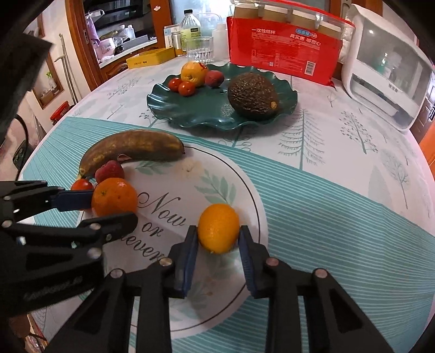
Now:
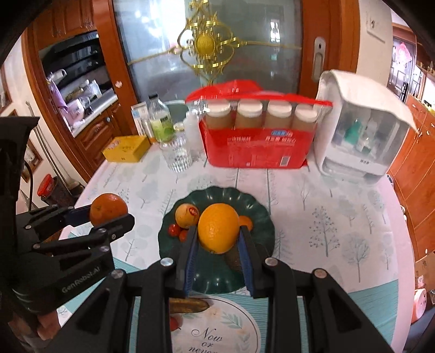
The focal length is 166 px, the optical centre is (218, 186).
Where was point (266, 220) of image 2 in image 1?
[287, 89]
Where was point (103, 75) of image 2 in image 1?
[140, 25]
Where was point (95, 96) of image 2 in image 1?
[128, 39]
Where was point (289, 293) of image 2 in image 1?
on the gripper
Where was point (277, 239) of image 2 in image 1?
[301, 113]
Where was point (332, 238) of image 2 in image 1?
[367, 140]
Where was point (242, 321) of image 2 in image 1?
[235, 192]
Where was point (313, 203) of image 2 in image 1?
[341, 107]
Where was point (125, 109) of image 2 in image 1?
[158, 32]
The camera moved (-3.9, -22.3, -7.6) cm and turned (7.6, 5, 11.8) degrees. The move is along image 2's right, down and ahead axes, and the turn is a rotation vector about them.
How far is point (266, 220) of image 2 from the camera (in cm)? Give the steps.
Same point in image 1: (287, 89)
Lens distortion: too large to triangulate
Depth ≈ 33.6 cm
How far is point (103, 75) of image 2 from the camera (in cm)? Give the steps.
Same point in image 1: (140, 25)
Lens distortion: too large to triangulate
Depth ≈ 139.2 cm
